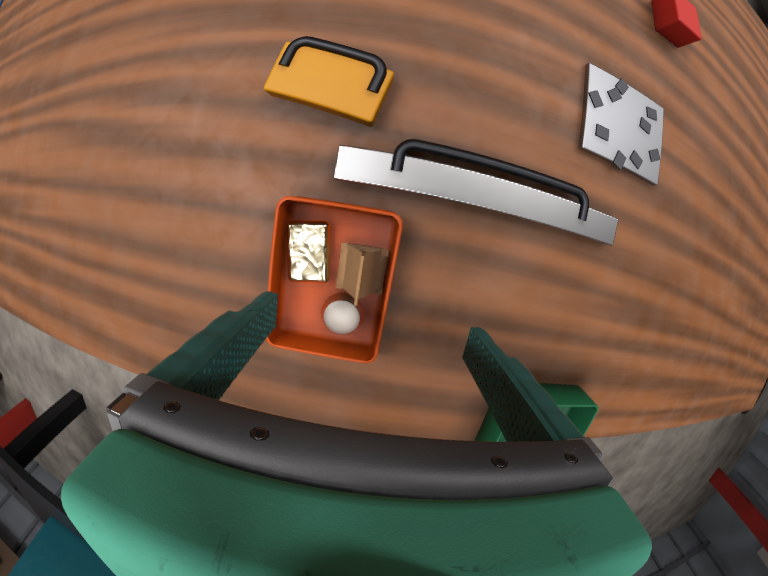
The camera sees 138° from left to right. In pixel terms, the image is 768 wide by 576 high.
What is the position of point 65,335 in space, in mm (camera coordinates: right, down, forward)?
(-480, 72, 302)

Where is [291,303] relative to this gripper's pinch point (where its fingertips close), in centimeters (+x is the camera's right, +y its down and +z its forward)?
(-7.9, -1.1, 8.1)

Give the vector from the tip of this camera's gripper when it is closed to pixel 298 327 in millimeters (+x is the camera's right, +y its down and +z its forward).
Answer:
(-75, 12, 88)

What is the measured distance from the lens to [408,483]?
2.30 inches

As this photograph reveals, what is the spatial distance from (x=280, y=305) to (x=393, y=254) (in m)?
0.120

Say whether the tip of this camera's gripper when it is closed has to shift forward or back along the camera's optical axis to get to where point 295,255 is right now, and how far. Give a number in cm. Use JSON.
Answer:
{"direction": "forward", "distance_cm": 5.8}

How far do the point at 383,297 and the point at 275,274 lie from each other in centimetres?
9.5

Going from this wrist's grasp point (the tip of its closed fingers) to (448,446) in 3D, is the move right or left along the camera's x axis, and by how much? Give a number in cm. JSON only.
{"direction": "right", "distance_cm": 2.4}

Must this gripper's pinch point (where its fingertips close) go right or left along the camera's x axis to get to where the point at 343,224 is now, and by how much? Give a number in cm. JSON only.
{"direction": "left", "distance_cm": 2.8}

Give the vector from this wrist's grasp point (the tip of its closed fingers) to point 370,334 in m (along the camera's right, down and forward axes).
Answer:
(-0.006, 0.018, 0.091)

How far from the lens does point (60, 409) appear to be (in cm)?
114.2

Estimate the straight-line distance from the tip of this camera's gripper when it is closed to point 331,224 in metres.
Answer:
0.109

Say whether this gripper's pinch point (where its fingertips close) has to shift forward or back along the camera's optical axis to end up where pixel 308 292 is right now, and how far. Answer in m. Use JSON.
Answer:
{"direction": "forward", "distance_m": 0.079}

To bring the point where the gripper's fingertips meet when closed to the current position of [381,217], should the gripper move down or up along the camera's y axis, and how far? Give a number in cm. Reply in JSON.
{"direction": "up", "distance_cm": 8.6}

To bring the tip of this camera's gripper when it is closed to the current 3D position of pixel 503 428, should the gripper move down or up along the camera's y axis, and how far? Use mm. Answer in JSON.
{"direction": "down", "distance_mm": 40}

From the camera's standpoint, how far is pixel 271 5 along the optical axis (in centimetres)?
20.7

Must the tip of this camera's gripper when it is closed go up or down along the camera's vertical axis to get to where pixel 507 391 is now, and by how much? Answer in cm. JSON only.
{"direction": "down", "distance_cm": 2.4}

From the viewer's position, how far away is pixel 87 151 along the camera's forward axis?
0.236 m

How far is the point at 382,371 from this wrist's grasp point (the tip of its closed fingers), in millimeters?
121

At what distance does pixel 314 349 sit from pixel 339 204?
126 mm
